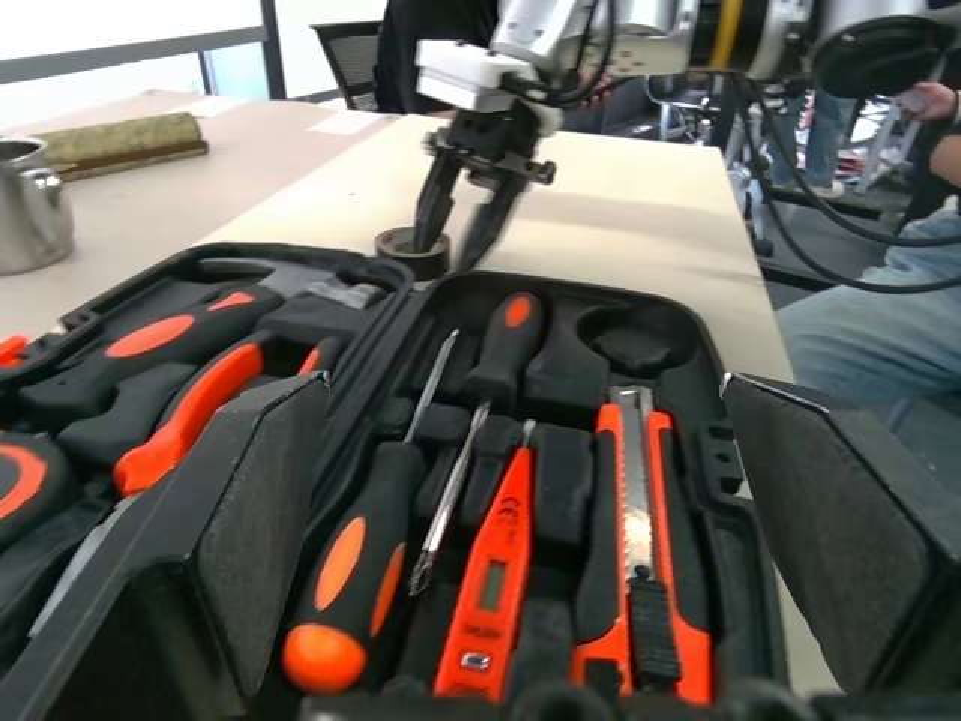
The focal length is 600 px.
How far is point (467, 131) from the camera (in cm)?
33.6
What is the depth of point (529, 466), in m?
0.216
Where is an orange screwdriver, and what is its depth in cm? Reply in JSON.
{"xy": [482, 634], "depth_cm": 16.1}
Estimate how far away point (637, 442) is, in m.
0.230
